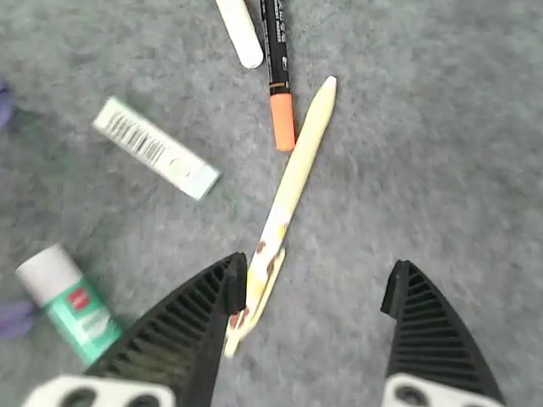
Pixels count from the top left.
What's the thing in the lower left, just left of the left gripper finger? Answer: A green tube with a white cap, like a glue stick.
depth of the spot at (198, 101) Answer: Roughly 0.191 metres.
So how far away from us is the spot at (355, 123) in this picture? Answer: Roughly 0.195 metres.
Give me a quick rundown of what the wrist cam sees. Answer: Looking down at a mottled grey surface with a few small items scattered on it: a long pale yellow pen-like stick with a clip, a black marker-like item with an orange end, a small white box with a barcode, and a green and white tube. A white cylindrical end and some purple objects are cut off at the edges. Two black ribbed gripper fingers come in from the bottom.
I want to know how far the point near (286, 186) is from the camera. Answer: Roughly 0.188 metres.
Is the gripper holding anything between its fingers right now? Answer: No, the fingers are open.
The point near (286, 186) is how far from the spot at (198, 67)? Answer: Roughly 0.074 metres.
